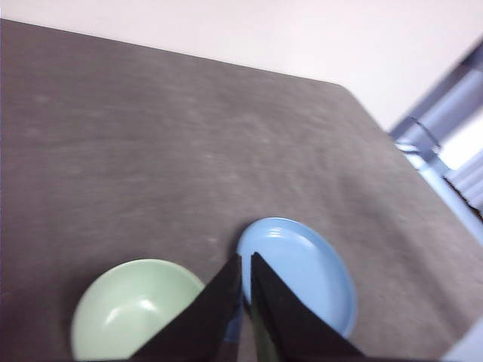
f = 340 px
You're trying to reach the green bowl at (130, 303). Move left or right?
left

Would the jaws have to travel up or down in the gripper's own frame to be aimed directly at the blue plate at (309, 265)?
down

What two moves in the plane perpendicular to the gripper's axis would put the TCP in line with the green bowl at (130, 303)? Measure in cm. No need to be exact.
13 to the left; 19 down

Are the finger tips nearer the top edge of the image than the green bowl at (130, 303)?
yes

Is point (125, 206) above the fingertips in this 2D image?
yes

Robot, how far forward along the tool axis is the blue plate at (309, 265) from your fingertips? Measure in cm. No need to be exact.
36

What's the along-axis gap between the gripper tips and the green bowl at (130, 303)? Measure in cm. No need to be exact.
20

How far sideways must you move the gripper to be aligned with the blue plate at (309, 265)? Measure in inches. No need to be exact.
4 to the right

